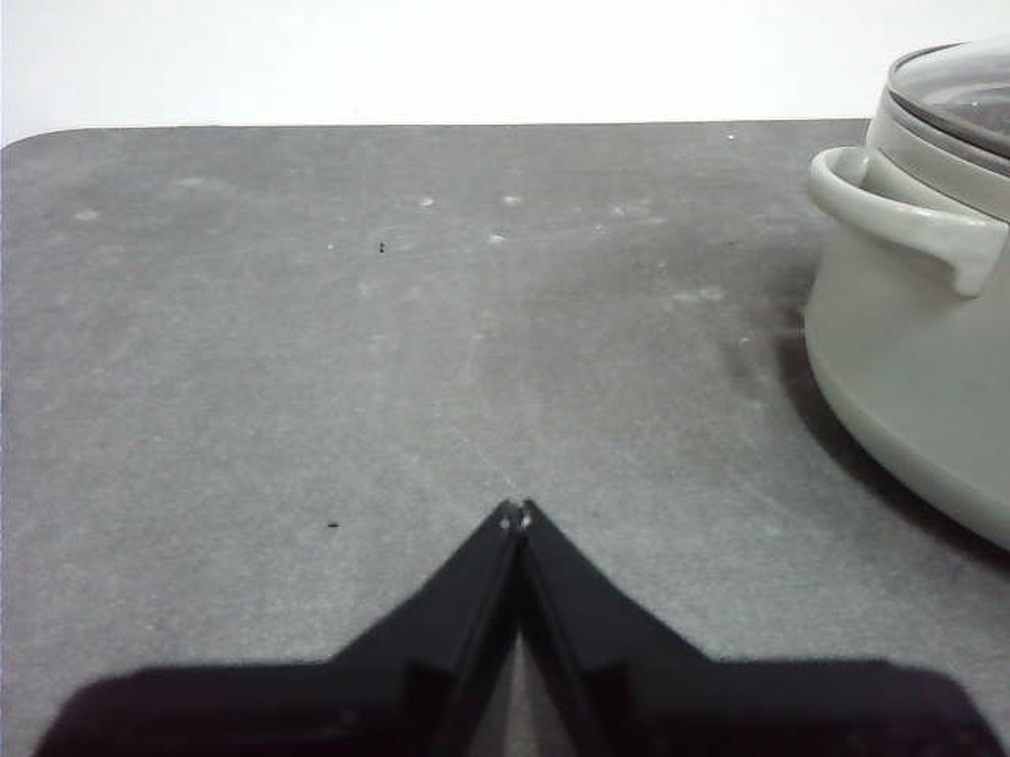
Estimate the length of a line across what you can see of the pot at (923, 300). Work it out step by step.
Physical size ≈ 18.1 cm
Edges: (906, 55), (906, 484)
Size in the image = 484 − 55 = 429 px
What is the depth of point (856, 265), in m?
0.279
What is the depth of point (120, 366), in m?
0.353
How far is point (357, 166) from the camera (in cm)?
59.8
